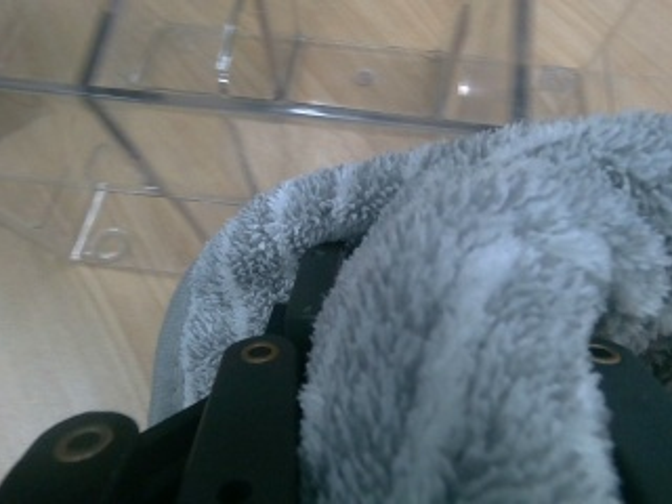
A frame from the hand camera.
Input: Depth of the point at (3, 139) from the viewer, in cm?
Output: 23.5 cm.
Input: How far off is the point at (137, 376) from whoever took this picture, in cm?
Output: 18.7 cm.
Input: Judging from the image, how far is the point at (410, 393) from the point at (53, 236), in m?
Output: 0.204 m.
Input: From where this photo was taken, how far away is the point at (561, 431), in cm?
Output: 5.9 cm.
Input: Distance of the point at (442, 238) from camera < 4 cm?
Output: No.
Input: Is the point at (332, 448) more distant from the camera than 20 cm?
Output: No.
